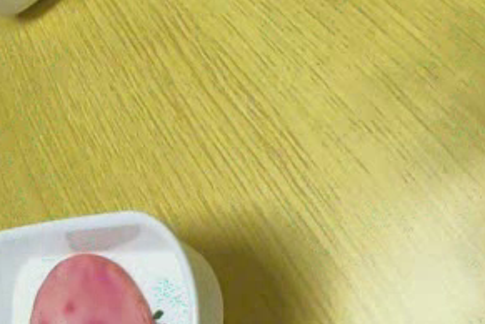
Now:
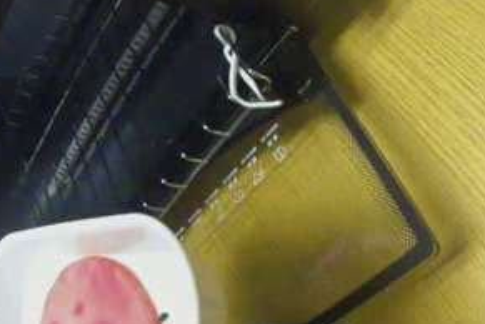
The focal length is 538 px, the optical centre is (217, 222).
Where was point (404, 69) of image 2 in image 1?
out of view
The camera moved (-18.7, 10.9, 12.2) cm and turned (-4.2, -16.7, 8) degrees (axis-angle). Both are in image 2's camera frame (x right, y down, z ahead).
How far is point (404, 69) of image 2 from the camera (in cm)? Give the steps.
In image 1: out of view, so can't triangulate
Depth by eye ≈ 25.8 cm
